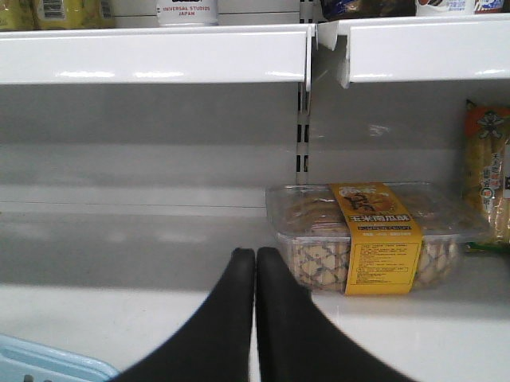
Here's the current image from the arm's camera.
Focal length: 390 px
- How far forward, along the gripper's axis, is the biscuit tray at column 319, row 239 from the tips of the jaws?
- 26.4 centimeters
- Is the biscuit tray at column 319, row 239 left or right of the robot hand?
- right
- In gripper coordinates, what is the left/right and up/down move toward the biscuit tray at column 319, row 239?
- right by 7.1 centimeters, down by 14.1 centimeters
